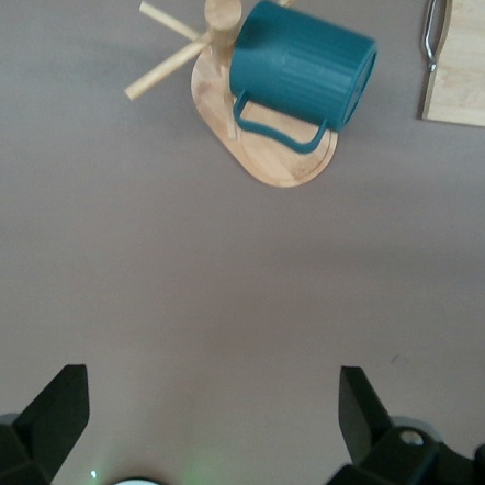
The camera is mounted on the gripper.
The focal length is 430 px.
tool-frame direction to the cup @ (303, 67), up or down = up
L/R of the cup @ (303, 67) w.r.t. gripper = right
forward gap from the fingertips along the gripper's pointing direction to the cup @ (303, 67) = 16 cm
